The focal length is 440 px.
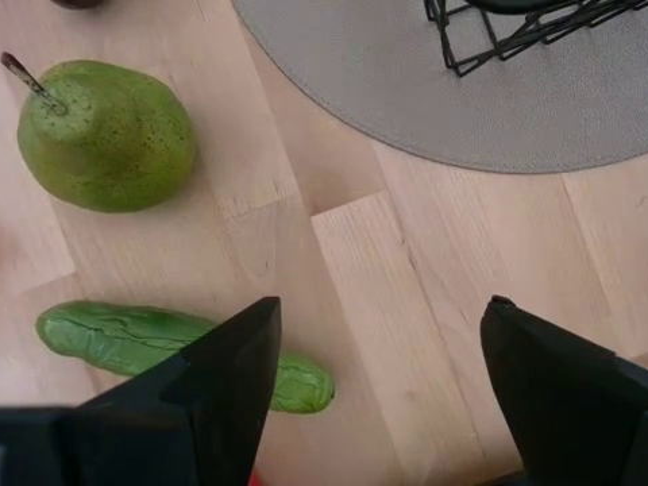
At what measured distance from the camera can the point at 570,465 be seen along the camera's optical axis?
0.231 feet

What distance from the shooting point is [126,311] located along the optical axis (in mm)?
229

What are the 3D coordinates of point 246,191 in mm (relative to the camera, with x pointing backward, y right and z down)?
(-256, -45, -30)

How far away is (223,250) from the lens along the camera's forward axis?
10.14 inches

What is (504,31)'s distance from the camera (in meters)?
0.242

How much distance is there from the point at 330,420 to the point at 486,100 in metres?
0.204

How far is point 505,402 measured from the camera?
9.2 centimetres

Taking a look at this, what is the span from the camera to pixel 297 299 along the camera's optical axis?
25.5cm

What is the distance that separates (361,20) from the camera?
247 mm

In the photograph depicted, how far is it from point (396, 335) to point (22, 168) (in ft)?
0.792

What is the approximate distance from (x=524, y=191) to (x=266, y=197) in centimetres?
14.7

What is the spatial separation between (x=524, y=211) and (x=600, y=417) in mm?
201

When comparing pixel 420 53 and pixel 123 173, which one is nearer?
pixel 123 173

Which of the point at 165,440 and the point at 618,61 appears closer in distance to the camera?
the point at 165,440

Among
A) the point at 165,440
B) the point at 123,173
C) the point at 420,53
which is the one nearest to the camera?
the point at 165,440

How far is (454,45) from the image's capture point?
24.4 cm

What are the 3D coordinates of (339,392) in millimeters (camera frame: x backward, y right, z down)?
(-254, 9, 87)
